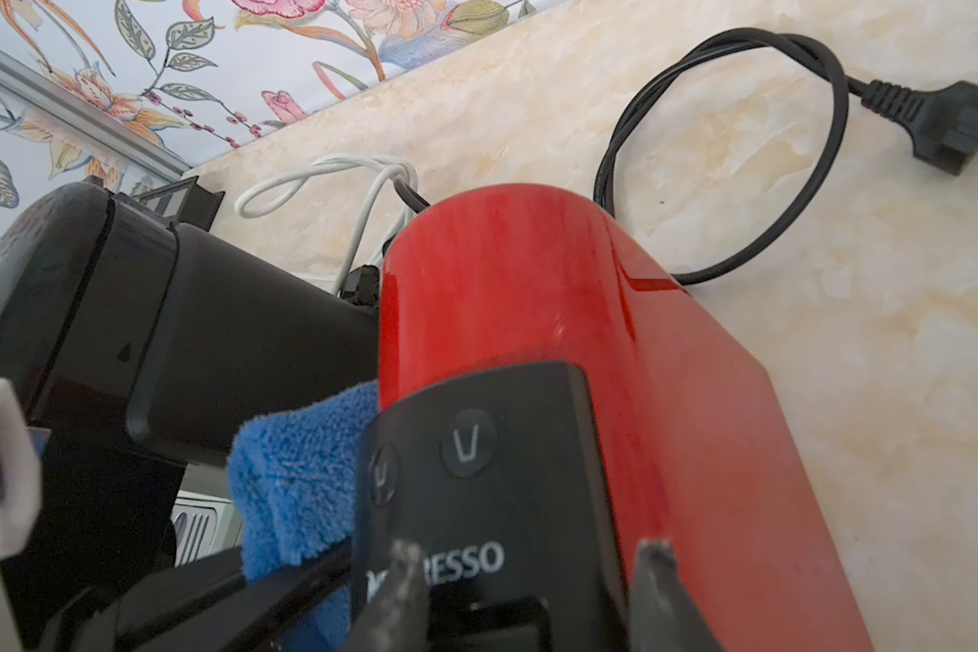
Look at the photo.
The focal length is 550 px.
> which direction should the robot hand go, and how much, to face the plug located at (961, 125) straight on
19.1 centimetres to the right; 3.3 centimetres up
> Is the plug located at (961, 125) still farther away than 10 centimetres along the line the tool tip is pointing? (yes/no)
yes
